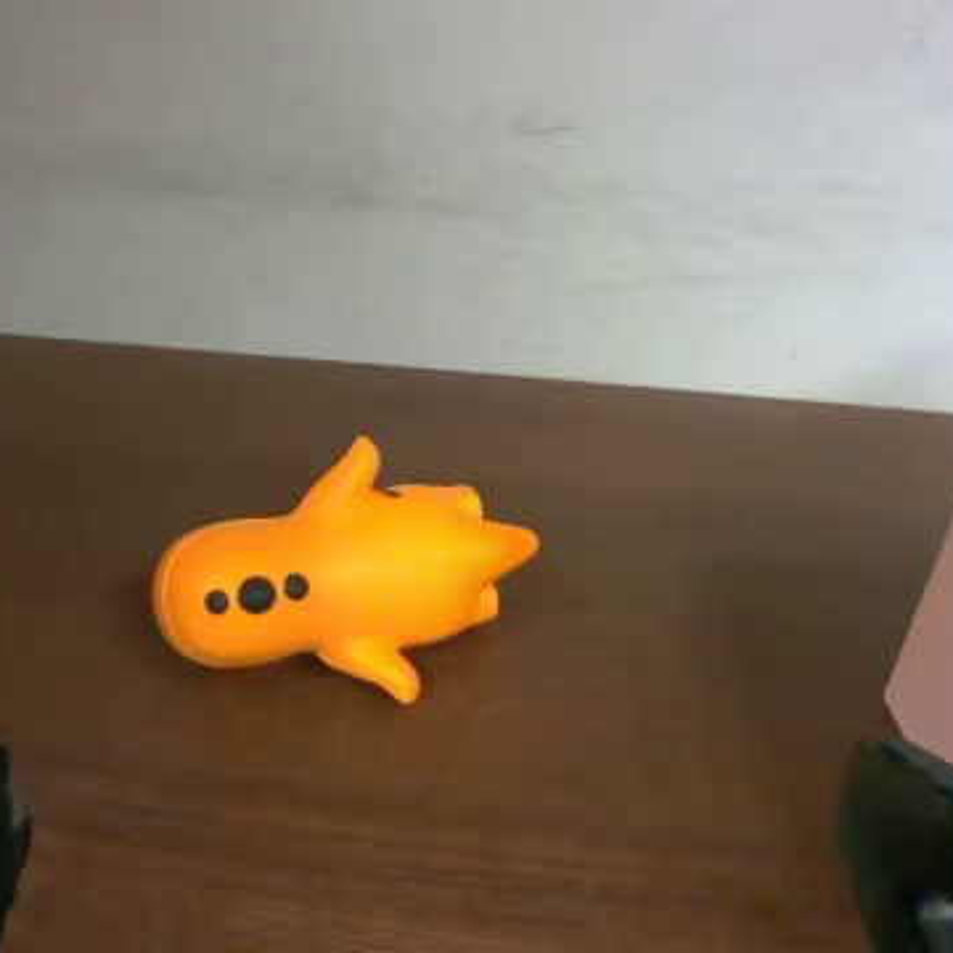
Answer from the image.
The distance separating the orange toy from the fingertips is 9.3 inches.
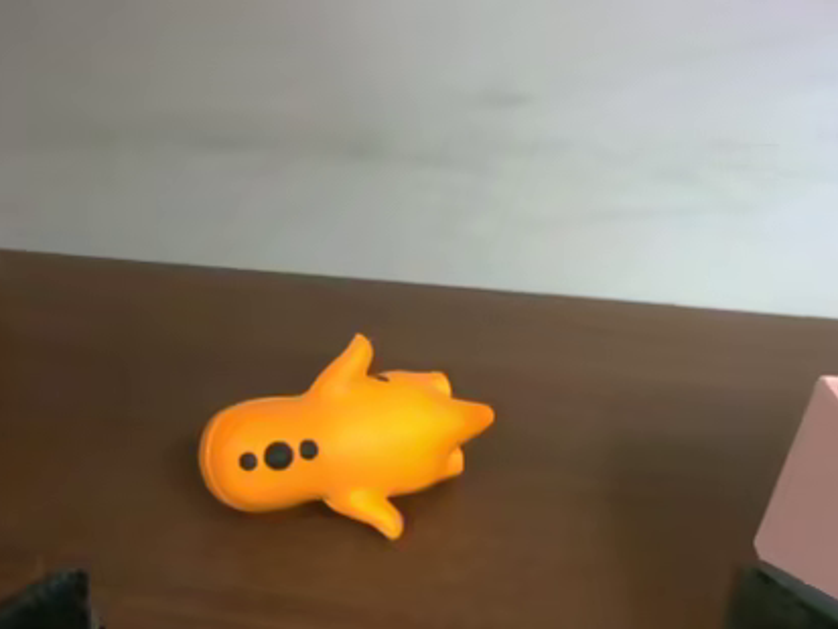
The distance separating the orange toy from the fingertips is 9.1 inches.
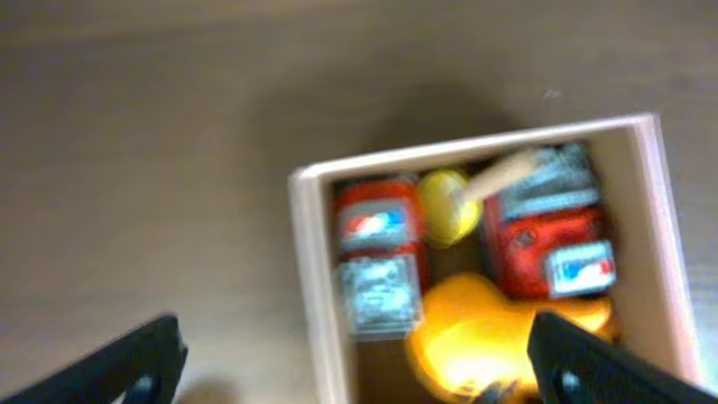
The distance separating the orange toy from the fingertips is 5.1 inches.
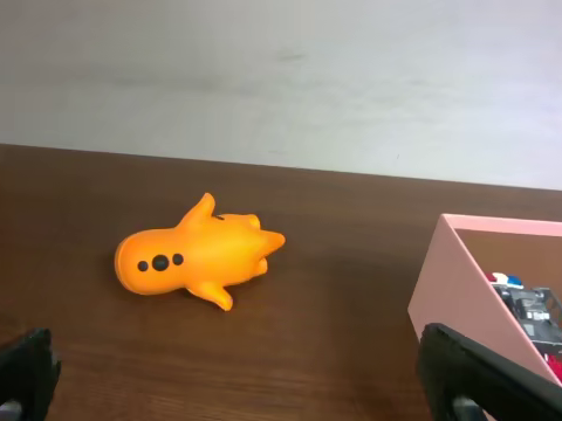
The distance separating the orange toy from the fingertips is 9.1 inches.
